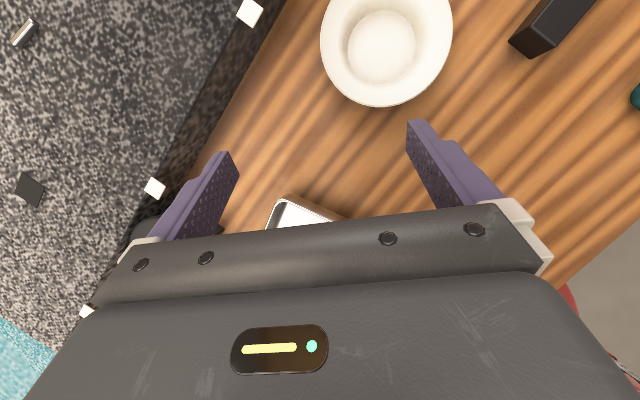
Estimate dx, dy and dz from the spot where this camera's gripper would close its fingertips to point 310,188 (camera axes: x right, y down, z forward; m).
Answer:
(-0.008, 0.019, 0.106)

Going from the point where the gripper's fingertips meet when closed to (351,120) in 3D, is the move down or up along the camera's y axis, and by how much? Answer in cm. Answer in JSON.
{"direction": "up", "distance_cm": 4.9}

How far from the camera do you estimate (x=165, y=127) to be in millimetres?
205

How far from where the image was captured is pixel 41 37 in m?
0.200

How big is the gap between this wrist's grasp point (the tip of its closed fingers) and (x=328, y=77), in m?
0.121

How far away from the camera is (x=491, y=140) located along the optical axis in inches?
8.99

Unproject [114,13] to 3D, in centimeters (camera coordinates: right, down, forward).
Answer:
(-16.7, -15.2, 19.0)

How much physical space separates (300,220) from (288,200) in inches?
1.70

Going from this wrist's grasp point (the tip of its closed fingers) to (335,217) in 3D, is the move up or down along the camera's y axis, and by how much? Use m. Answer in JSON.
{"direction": "down", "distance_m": 0.049}

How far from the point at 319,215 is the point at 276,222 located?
0.062 metres

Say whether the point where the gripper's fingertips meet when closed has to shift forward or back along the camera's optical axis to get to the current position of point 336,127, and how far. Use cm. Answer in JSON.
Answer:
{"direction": "forward", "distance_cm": 9.0}

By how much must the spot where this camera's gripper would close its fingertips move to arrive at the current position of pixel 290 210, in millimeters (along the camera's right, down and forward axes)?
(-30, 43, 110)

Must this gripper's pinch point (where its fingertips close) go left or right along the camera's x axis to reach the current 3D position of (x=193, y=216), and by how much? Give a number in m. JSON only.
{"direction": "left", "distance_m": 0.056}

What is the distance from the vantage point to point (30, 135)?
0.219 meters

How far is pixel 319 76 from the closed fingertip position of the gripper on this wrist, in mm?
122

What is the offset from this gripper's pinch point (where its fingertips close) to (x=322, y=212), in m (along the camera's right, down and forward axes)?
(0.005, 0.044, 0.085)

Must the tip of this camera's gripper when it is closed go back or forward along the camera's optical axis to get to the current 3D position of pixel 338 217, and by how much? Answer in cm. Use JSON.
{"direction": "forward", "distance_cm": 9.2}

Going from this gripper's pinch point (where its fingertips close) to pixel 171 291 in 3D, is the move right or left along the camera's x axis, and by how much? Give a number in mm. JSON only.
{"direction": "left", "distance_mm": 36}

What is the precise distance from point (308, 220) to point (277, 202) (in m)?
0.049

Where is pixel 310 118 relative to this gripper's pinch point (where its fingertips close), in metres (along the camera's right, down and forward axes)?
(-0.007, -0.052, 0.091)
